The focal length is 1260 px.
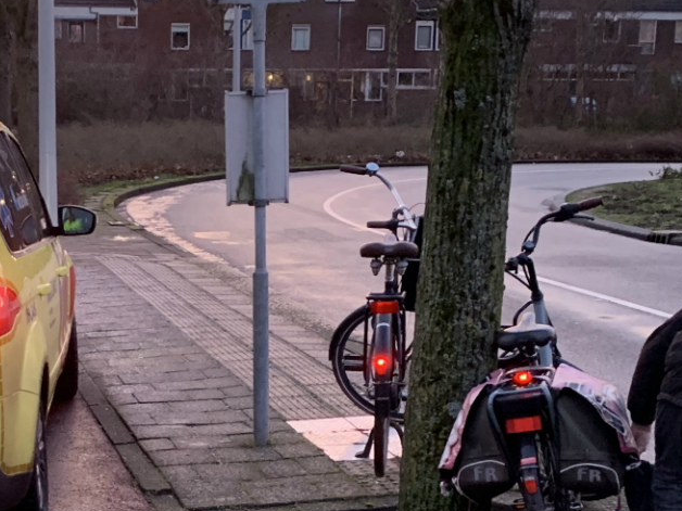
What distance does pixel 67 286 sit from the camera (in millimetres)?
7020

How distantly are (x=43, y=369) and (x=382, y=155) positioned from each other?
3336cm

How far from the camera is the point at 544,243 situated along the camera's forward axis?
17.5m

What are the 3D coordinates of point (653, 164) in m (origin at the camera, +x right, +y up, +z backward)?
(9.14, 2.69, -39.78)

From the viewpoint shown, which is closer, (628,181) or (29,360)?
(29,360)

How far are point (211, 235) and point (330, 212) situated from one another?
152 inches

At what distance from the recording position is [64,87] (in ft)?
157

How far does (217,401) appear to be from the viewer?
756 centimetres

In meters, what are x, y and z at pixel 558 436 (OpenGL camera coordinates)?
(0.72, -0.61, -4.39)

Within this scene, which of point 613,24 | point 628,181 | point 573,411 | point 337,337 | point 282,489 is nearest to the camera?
point 573,411

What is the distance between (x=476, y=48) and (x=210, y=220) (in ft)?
52.7

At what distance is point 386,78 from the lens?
63886mm

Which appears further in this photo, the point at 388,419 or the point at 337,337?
the point at 337,337

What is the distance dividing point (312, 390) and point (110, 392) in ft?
4.21

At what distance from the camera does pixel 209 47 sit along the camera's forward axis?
5767 cm

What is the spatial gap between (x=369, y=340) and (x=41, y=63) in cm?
1053

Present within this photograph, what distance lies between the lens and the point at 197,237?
710 inches

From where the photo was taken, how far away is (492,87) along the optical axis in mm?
4546

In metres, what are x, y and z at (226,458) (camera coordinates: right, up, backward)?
(-0.58, -1.03, -6.35)

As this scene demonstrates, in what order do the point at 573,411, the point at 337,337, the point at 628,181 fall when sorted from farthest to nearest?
the point at 628,181, the point at 337,337, the point at 573,411

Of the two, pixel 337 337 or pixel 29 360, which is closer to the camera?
pixel 29 360

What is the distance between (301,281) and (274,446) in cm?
676

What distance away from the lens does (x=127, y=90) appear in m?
49.4
